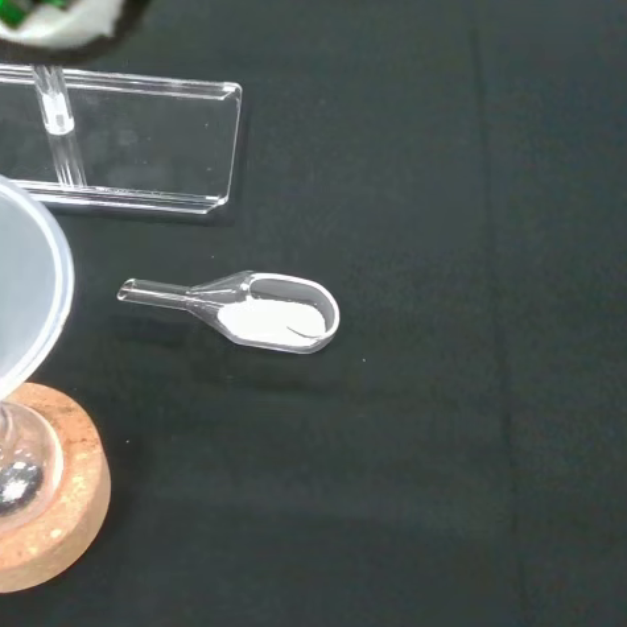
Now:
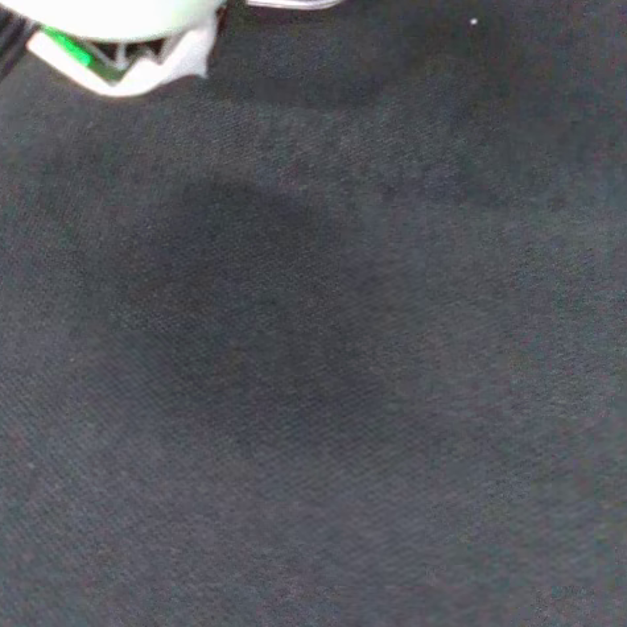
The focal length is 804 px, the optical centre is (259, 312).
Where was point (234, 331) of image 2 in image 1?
[288, 489]
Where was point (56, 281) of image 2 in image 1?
[220, 471]
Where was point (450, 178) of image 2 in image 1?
[358, 427]
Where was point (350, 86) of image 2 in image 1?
[318, 387]
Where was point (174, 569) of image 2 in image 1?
[281, 572]
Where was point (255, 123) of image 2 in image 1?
[284, 403]
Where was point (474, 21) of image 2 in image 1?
[363, 358]
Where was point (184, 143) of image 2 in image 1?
[258, 412]
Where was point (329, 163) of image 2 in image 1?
[314, 420]
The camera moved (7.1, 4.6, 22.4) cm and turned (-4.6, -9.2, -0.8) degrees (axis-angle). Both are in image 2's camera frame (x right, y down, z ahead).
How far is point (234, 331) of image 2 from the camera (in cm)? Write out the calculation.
Same point in image 1: (288, 489)
Lens distortion: small
With the camera's turn undone = (288, 489) rotated by (4.6, 9.2, 0.8) degrees = (416, 426)
Parallax in x = 416 - 234 = 182 px
Pixels from centre = 416 - 259 = 157 px
Depth = (focal length × move right - pixels from centre × move ahead) / parallax = (804 × 7.1 - 157 × 22.4) / 182 = (5708.4 - 3516.8) / 182 = 2191.6 / 182 = 12.0 cm
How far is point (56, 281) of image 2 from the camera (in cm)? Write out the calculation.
Same point in image 1: (220, 471)
Lens distortion: small
With the camera's turn undone = (220, 471) rotated by (4.6, 9.2, 0.8) degrees = (347, 406)
Parallax in x = 347 - 56 = 291 px
Pixels from centre = 347 - 259 = 88 px
Depth = (focal length × move right - pixels from centre × move ahead) / parallax = (804 × 7.1 - 88 × 22.4) / 291 = (5708.4 - 1971.2) / 291 = 3737.2 / 291 = 12.8 cm
